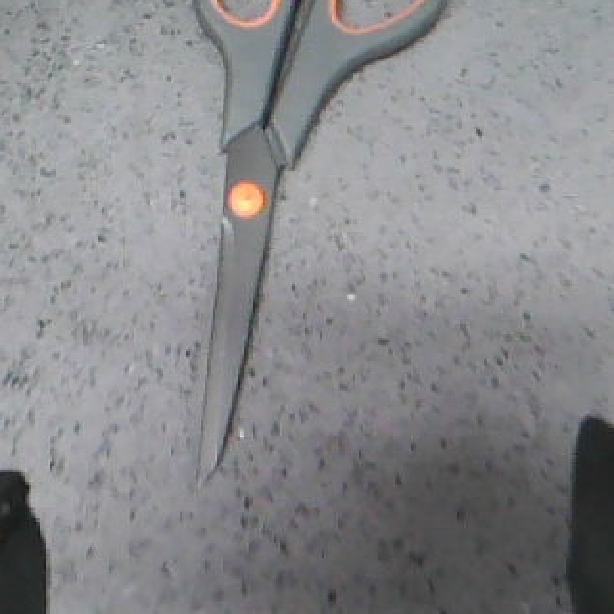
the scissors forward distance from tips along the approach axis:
19 centimetres.
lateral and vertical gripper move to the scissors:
1 centimetre to the left, 2 centimetres up.
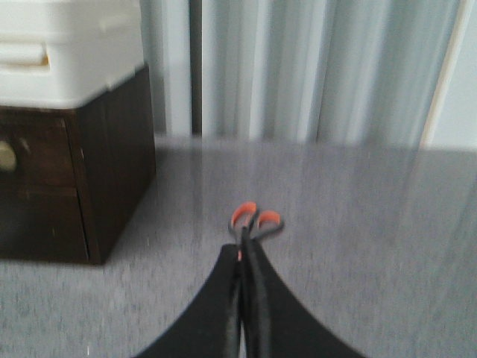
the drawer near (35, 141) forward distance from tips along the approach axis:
25 centimetres.
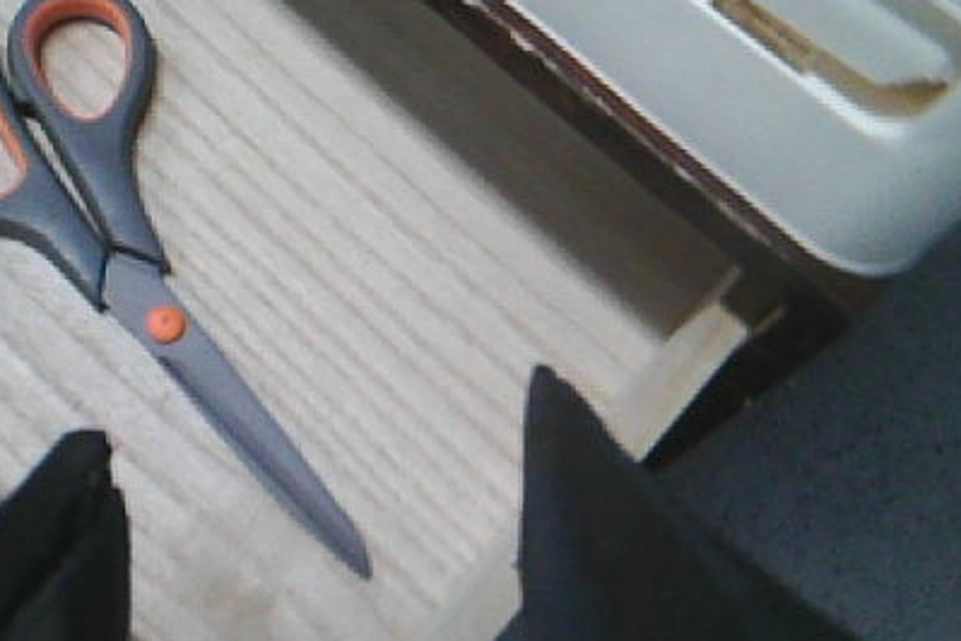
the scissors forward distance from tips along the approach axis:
19 centimetres.
